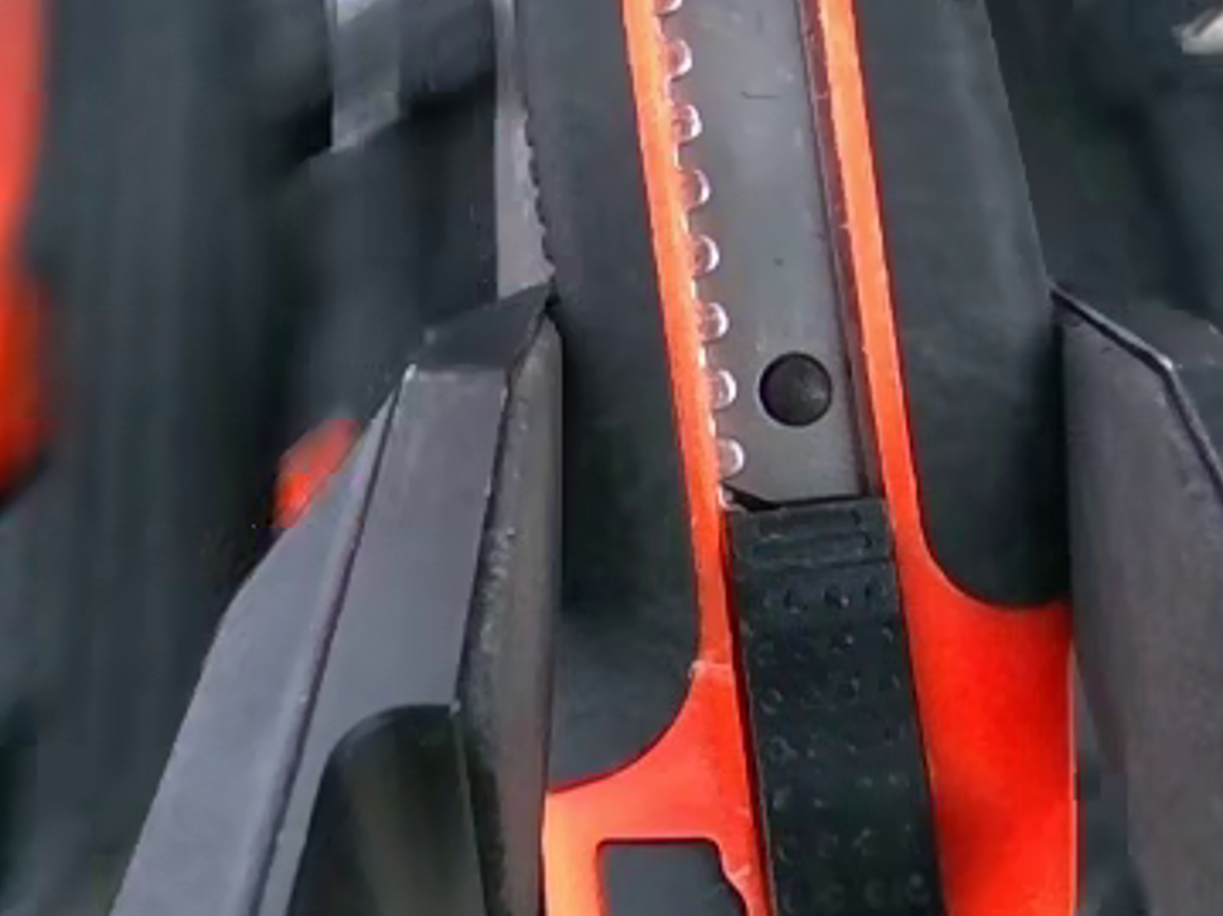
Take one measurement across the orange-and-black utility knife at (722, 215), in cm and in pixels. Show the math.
True span: about 3.6 cm
Endpoints: (545, 224), (1028, 200)
Apparent span = sqrt((1028 - 545)^2 + (224 - 200)^2) = 484 px
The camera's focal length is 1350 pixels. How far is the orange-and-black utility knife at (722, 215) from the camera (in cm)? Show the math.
Depth = focal length * true span / apparent span = 1350 * 3.6 / 484 = 10.0 cm
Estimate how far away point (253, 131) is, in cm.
17.4
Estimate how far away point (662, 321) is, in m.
0.098
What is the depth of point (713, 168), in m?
0.101
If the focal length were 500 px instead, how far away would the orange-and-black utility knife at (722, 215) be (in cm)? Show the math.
Depth = focal length * true span / apparent span = 500 * 3.6 / 484 = 3.7 cm
